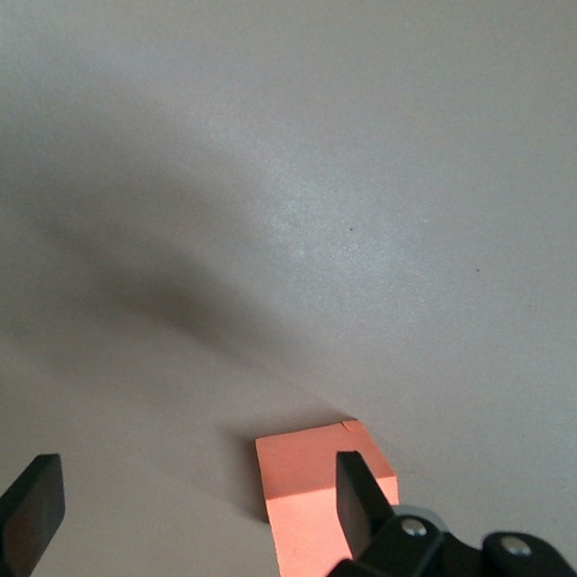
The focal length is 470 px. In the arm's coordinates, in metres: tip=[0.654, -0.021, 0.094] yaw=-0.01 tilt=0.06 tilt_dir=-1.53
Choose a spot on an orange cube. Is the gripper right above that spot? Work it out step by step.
Orange cube: at (307, 481)
Where the gripper would land: (209, 365)
Error right in the image ≈ 0.047 m
Error up in the image ≈ -0.043 m
Image right, in the arm's axes = (cos(yaw), sin(yaw)) = (cos(-0.01), sin(-0.01)) = (1.000, -0.010)
Image up, in the arm's axes = (-sin(yaw), cos(yaw)) = (0.010, 1.000)
Move = error right × image right + error up × image up = 0.047 × (1.000, -0.010) + (-0.043) × (0.010, 1.000) = (0.047, -0.043) m
New position = tip + move = (0.654, -0.021) + (0.047, -0.043) = (0.701, -0.064) m
Length of the move = √(0.047² + (-0.043)²) = 0.064 m
Lined up (within 0.02 m)? 0.064 ≥ 0.02, so no
